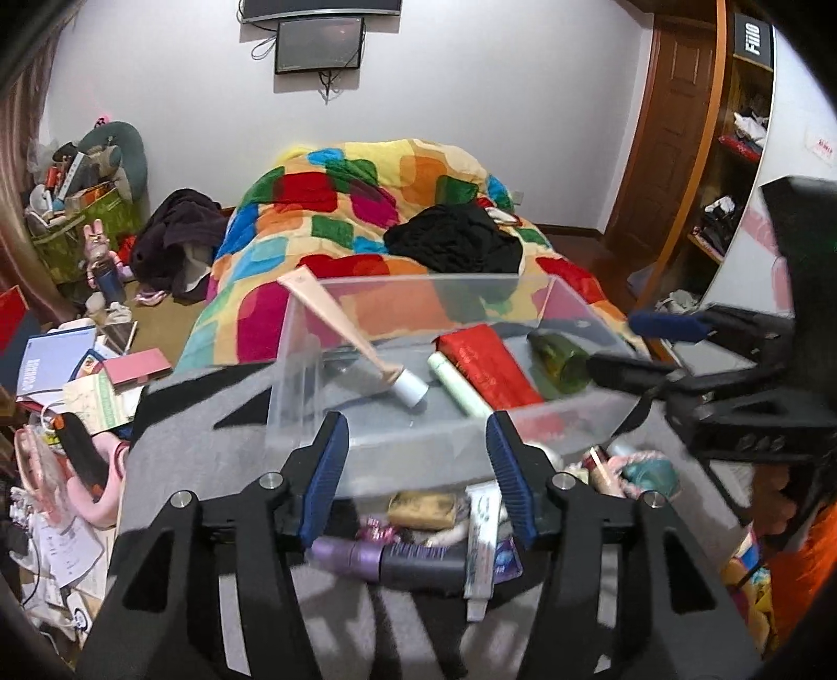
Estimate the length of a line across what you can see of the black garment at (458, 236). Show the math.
Physical size ~ 32.2 cm
Edges: (383, 236), (518, 237)
Apparent size = sqrt((518 - 383)**2 + (237 - 236)**2) = 135 px
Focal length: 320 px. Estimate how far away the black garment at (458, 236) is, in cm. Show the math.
Depth = focal length * physical size / apparent size = 320 * 32.2 / 135 = 76.3 cm
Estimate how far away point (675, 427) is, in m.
0.242
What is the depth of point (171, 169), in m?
1.117
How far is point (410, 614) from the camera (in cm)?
12.9
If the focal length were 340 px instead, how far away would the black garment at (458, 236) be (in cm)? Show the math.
Depth = focal length * physical size / apparent size = 340 * 32.2 / 135 = 81.1 cm
